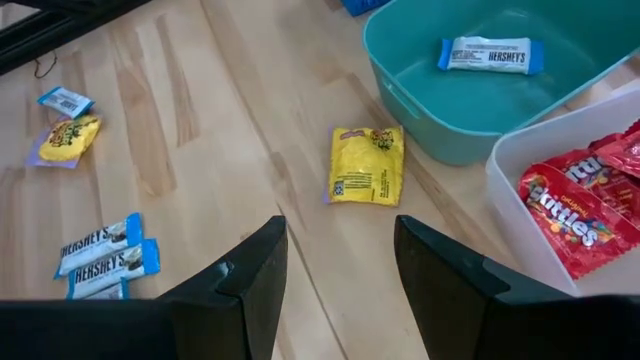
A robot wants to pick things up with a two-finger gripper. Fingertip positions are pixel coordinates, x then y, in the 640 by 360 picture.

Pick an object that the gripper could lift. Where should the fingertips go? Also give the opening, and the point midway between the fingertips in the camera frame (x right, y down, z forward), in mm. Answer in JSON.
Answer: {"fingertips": [[49, 174], [102, 114]], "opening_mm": 90, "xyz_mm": [-286, -41, 383]}

